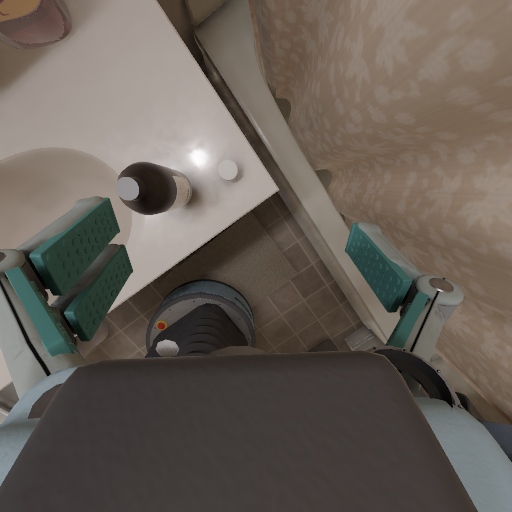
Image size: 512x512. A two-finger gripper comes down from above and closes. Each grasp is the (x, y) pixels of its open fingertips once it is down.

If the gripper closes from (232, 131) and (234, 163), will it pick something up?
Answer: No

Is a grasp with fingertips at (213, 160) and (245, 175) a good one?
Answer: Yes

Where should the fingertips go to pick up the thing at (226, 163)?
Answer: [[215, 178], [241, 162]]

